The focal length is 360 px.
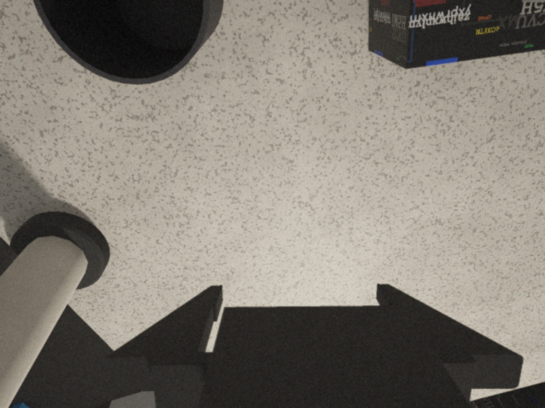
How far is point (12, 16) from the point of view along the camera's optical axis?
0.884ft

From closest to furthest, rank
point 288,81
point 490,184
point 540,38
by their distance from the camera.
point 540,38
point 288,81
point 490,184

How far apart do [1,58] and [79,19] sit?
0.428 feet

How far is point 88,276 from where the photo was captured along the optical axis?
375 millimetres

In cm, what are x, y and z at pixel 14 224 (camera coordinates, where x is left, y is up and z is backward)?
(25.9, -2.0, -36.1)

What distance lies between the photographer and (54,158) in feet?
1.076

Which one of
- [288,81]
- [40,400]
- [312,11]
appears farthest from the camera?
[40,400]

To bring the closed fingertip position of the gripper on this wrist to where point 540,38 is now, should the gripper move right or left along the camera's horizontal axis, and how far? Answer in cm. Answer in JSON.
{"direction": "right", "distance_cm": 15.1}

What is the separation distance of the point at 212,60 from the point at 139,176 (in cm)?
12.9

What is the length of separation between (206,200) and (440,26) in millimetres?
244

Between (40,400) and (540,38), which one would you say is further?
(40,400)

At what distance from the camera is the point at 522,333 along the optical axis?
0.495m

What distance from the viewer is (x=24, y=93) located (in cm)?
29.8

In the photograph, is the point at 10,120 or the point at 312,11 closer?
the point at 312,11

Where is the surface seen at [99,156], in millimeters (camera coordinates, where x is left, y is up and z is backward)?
(158, 44, -329)

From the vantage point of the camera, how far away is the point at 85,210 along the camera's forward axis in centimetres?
35.8

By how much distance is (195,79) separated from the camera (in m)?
0.300

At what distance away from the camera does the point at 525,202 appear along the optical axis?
1.257ft

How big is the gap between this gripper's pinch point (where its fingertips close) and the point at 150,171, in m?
0.229

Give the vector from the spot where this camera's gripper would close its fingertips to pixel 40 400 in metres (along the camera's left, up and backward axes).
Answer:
(1.111, -0.890, -1.540)

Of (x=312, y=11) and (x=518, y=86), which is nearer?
(x=312, y=11)

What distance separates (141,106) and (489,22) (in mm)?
260

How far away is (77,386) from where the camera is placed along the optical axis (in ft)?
5.470

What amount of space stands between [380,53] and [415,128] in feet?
0.311

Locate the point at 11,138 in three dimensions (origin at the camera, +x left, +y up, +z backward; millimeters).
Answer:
(230, 58, -317)

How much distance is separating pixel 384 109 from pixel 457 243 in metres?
0.189

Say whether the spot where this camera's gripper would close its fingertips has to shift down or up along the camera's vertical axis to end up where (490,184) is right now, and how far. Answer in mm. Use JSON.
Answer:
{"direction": "up", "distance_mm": 60}
